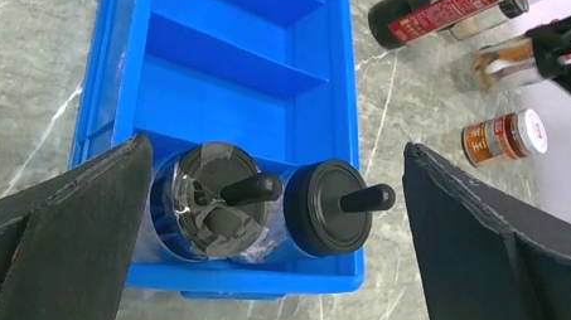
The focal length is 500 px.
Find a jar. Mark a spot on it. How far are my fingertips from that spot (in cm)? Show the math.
Where the fingertips would meet: at (276, 151), depth ≈ 14.9 cm
Jar: at (512, 136), depth ≈ 64.3 cm
Ahead = object depth - fingertip depth = 64.3 - 14.9 = 49.4 cm
Right of the fingertips ≈ 29.0 cm
Down from the fingertips ≈ 4.0 cm
Straight-line distance = √(ahead² + right² + down²) = √(49.4² + 29.0² + 4.0²) = 57.4 cm
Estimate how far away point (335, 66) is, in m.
0.433
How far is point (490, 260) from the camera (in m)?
0.083
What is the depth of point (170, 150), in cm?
33.5
